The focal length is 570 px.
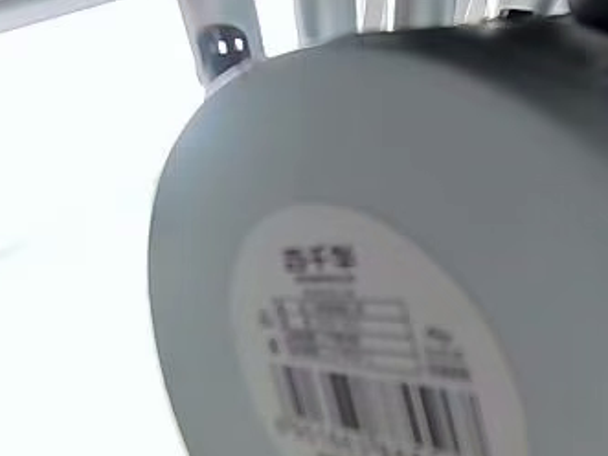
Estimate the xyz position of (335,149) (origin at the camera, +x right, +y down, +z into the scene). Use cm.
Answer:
(0.4, -1.0, 7.3)

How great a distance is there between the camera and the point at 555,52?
2.53 inches

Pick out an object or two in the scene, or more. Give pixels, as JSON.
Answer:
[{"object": "white cup", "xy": [555, 341]}]

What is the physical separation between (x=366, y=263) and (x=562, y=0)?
0.258 ft

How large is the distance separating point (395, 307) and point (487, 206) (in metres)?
0.019

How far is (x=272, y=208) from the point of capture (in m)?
0.083

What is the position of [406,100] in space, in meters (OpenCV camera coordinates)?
(0.012, -0.015, 0.064)

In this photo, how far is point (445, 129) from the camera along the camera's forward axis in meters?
0.062

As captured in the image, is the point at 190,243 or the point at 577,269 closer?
the point at 577,269

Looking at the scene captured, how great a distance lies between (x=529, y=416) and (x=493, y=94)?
0.123 feet

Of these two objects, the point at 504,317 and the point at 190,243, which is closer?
the point at 504,317

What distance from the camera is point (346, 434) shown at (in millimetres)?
86

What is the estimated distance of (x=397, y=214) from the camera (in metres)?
0.069

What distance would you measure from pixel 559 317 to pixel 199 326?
62 millimetres

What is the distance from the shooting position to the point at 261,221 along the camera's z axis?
3.37 inches

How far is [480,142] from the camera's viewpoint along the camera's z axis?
0.060 m

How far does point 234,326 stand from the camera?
96 millimetres
